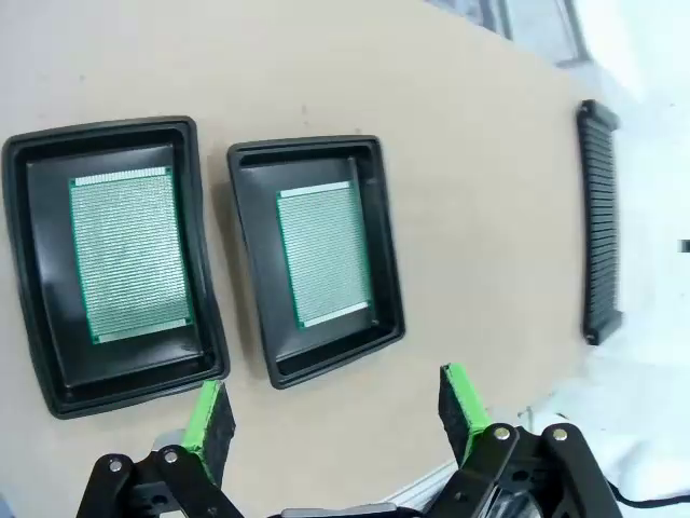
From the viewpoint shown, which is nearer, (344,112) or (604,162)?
(344,112)

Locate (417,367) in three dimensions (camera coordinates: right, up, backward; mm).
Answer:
(82, -114, -418)

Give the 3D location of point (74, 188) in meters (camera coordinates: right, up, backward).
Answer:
(-0.189, 0.054, -0.225)

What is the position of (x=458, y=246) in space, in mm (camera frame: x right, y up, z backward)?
(135, 21, -443)

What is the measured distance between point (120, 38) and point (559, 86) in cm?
69.4

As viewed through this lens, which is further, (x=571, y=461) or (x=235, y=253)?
(x=235, y=253)

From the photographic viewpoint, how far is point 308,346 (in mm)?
339

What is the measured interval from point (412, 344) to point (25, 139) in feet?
1.305

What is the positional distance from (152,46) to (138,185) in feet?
0.371

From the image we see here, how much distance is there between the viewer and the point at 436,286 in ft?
1.394

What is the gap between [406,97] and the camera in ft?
1.276

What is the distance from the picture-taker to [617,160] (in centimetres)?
81.4

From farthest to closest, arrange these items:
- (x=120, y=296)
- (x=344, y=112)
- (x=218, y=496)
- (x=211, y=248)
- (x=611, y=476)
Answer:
(x=611, y=476) → (x=344, y=112) → (x=211, y=248) → (x=120, y=296) → (x=218, y=496)

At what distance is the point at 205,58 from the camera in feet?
0.893

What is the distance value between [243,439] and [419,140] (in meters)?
0.345

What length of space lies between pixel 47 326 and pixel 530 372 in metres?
0.637

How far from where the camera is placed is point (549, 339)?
595mm

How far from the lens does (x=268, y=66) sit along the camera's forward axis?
0.303m

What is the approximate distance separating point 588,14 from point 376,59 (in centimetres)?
86.9

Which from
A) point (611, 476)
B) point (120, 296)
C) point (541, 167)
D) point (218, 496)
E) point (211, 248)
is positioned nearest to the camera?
point (218, 496)

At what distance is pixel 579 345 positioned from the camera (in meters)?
0.678

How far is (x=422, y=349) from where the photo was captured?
1.376ft

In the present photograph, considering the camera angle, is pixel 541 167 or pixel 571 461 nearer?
pixel 571 461
